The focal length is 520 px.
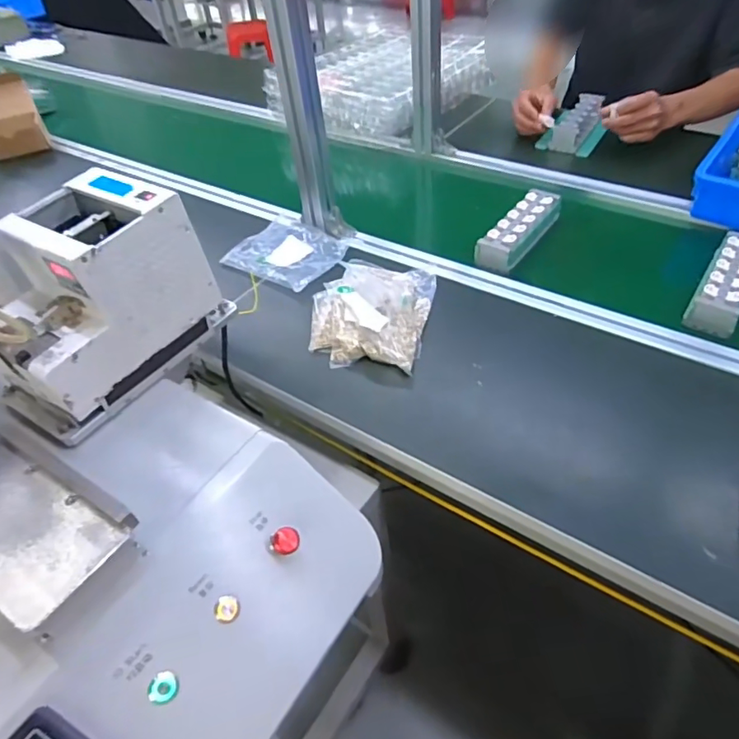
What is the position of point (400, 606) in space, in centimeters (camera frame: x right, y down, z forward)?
(7.1, 52.5, 114.1)

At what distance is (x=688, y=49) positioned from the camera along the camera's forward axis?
1237 millimetres

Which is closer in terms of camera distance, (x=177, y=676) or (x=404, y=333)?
(x=177, y=676)

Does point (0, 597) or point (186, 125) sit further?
point (186, 125)

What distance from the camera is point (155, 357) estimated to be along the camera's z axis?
1.876ft

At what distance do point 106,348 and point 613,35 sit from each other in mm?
1423

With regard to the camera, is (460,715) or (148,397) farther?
(460,715)

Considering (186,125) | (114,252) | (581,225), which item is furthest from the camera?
(186,125)

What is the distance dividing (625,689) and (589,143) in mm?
1106

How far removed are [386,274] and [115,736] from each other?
604mm

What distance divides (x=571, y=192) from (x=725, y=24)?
63.0cm

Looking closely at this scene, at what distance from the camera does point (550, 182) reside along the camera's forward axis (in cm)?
103.3

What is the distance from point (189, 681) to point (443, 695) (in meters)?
0.848

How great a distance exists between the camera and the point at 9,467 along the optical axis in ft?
1.579

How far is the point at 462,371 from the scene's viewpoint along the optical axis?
646mm

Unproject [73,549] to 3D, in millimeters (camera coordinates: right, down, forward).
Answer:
(-229, 140, 415)

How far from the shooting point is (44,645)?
0.401m

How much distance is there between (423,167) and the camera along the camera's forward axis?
3.728 feet

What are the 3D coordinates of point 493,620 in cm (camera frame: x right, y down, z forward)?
(27.4, 55.2, 112.3)

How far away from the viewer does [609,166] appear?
1.140 metres

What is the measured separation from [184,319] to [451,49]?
1.244m

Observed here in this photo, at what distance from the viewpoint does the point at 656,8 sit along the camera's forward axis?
1.237 meters

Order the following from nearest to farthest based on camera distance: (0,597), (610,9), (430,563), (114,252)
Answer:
(0,597), (114,252), (430,563), (610,9)
